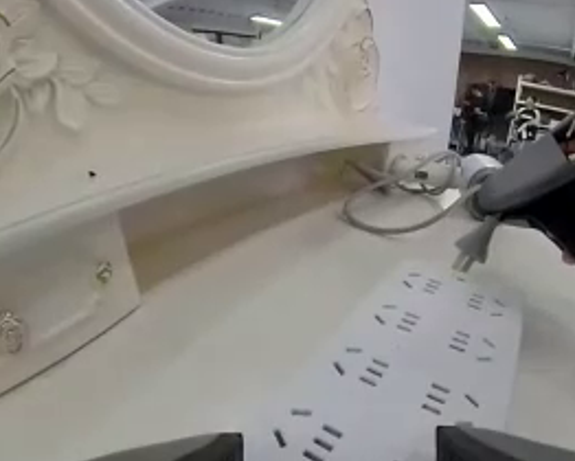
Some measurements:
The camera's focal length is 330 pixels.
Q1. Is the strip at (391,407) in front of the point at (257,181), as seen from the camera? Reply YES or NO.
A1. YES.

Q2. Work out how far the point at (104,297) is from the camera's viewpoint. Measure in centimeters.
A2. 19.9 centimeters.

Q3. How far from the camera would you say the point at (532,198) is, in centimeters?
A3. 19.6 centimeters.

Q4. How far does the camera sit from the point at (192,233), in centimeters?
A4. 34.3 centimeters.

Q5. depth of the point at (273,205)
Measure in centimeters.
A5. 42.3 centimeters.

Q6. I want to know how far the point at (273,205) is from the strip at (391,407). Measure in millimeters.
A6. 332 millimeters.

